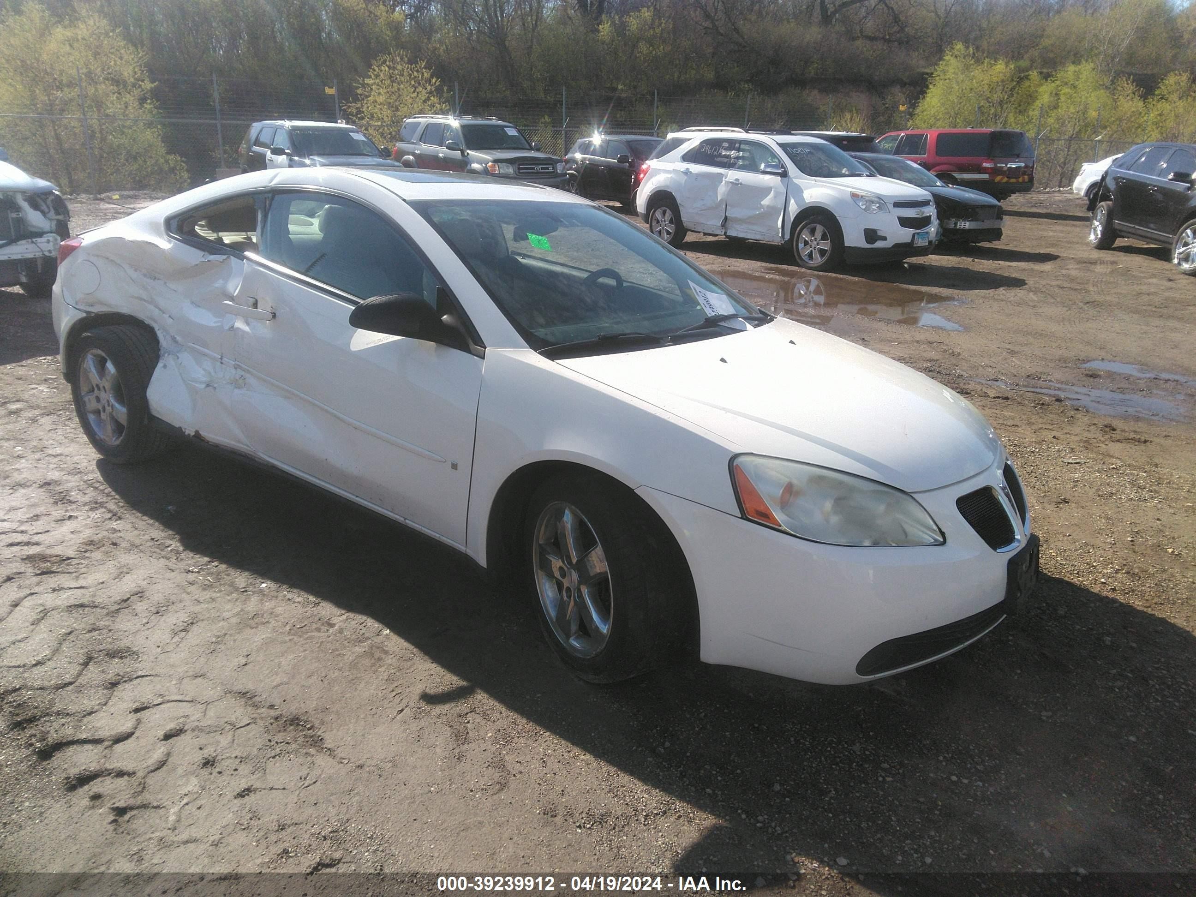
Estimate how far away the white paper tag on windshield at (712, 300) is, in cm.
374.8
